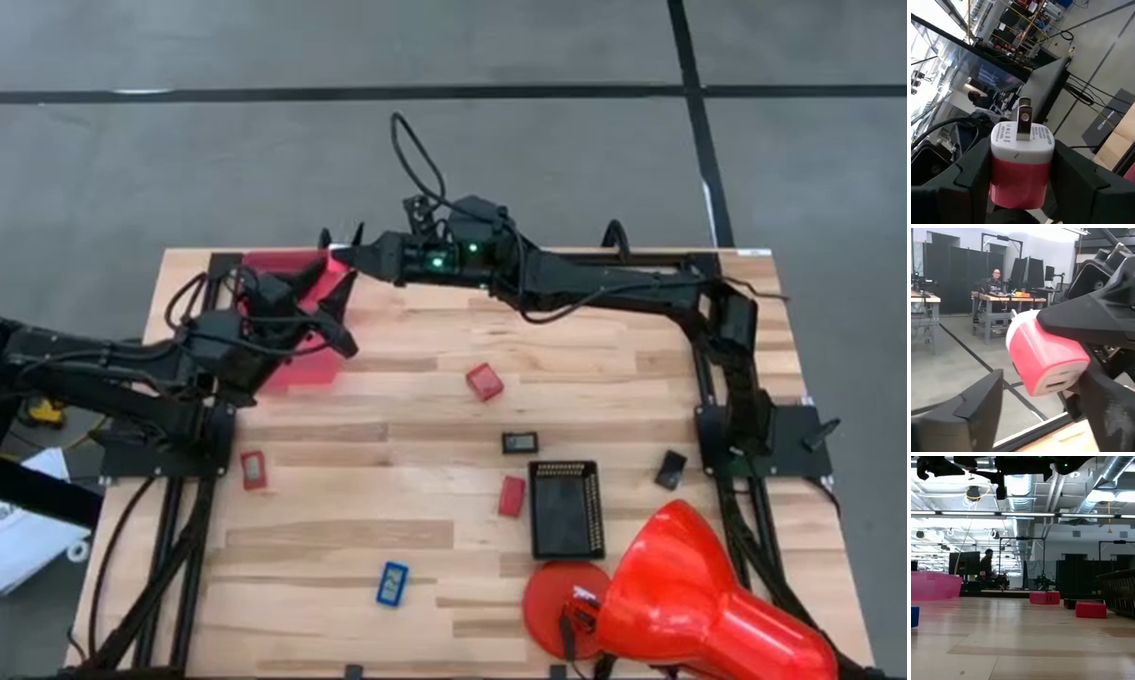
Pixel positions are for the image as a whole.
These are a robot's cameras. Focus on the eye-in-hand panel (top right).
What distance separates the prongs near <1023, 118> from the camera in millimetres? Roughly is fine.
Approximately 89 millimetres

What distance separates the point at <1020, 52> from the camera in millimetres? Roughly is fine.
Approximately 4809 millimetres

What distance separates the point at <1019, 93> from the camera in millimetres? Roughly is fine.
Approximately 1311 millimetres

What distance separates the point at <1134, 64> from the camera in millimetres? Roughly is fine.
Approximately 2143 millimetres

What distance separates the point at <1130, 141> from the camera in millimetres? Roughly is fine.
Approximately 529 millimetres

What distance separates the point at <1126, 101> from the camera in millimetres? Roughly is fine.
Approximately 1586 millimetres

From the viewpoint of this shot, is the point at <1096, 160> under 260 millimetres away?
No

